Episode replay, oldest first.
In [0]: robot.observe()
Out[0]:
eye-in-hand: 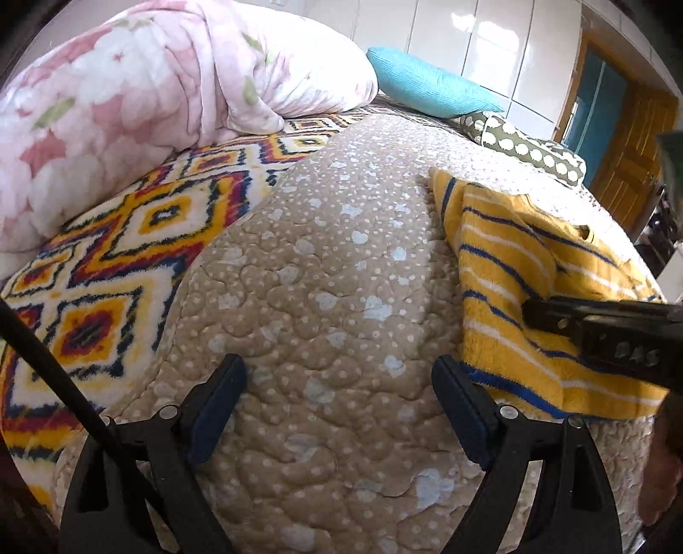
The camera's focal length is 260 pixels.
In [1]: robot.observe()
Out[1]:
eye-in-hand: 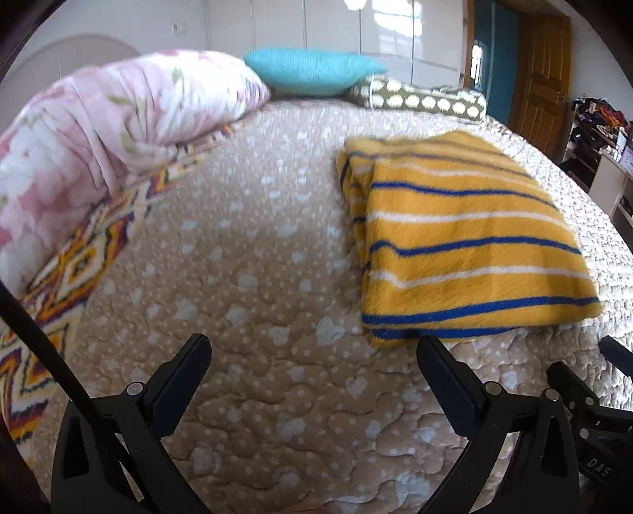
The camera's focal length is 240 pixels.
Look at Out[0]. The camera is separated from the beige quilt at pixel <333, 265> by 16.2 cm.
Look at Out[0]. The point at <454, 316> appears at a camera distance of 14.8 cm.
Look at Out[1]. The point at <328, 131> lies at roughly 38.4 cm from the camera.
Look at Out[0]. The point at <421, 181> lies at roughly 27.3 cm from the camera.
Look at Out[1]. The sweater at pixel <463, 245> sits 12.1 cm from the camera.
